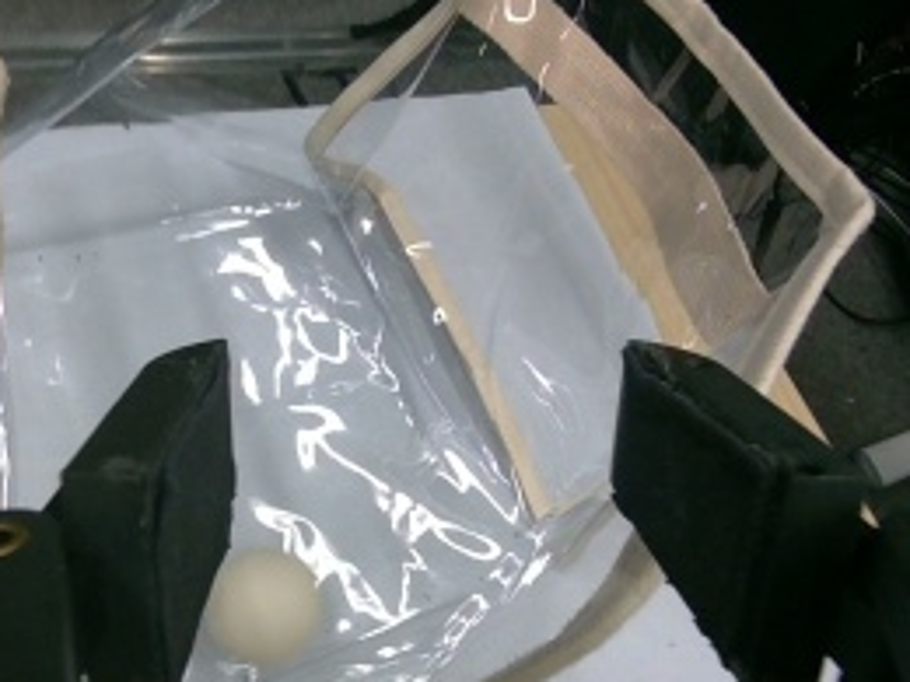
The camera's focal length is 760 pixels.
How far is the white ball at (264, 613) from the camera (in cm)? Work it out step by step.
Real size ≈ 4.3 cm
Edge pixels: (252, 664), (280, 552)
Size in pixels = √((280 − 252)² + (664 − 552)²) = 115 px
Distance from the camera = focal length × real size / size in pixels = 760 × 4.3 / 115 = 28.4 cm
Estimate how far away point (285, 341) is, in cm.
34.7
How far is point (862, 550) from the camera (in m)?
0.066
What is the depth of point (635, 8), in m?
0.268
